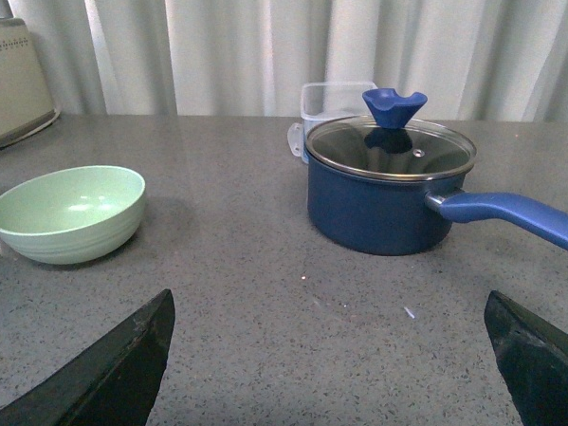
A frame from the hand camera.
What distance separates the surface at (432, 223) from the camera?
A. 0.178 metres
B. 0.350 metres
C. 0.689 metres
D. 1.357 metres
B.

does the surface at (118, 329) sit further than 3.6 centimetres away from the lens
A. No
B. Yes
B.

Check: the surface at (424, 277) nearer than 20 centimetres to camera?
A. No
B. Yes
A.

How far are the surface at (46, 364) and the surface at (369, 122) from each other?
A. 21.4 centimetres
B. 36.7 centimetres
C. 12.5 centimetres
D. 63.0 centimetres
B.

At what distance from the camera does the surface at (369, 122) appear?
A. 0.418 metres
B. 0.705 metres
A.

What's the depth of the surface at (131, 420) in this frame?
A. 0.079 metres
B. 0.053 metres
A.

